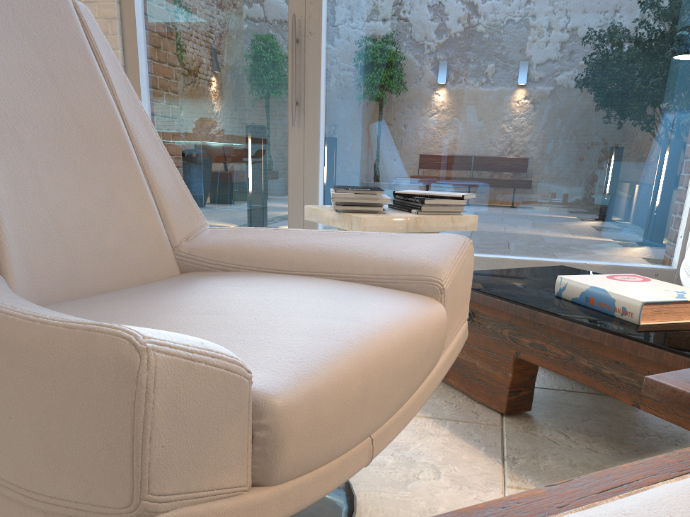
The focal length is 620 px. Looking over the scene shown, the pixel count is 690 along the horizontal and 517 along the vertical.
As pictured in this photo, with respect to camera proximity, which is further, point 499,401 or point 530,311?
point 499,401

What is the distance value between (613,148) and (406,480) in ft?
7.76

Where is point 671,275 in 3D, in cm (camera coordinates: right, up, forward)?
(160, -9, 307)

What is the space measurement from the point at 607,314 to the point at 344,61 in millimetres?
2253

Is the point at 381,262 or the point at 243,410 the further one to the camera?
the point at 381,262

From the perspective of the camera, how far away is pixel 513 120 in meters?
3.21

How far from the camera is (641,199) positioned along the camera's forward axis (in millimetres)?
3124

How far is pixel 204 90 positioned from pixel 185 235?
7.41 ft

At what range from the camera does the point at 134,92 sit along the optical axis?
1505 millimetres

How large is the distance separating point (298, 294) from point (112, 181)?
504mm

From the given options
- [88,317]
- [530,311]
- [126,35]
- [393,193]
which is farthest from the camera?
[126,35]

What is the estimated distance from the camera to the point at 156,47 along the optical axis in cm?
358

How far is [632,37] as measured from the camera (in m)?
3.06

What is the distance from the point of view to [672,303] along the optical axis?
4.72ft

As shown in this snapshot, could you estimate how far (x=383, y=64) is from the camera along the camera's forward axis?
131 inches

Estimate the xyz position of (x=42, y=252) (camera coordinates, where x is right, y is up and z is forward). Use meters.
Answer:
(-0.57, 0.01, 1.19)

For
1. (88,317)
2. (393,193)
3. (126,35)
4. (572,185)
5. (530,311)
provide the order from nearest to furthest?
(88,317), (530,311), (393,193), (572,185), (126,35)

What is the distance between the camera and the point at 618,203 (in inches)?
124

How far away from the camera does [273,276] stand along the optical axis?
138 cm

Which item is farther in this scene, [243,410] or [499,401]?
[499,401]

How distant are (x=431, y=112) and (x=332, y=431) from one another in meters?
2.66

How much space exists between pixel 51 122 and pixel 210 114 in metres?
2.33

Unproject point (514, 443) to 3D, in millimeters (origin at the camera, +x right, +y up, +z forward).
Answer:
(439, -474, 1538)
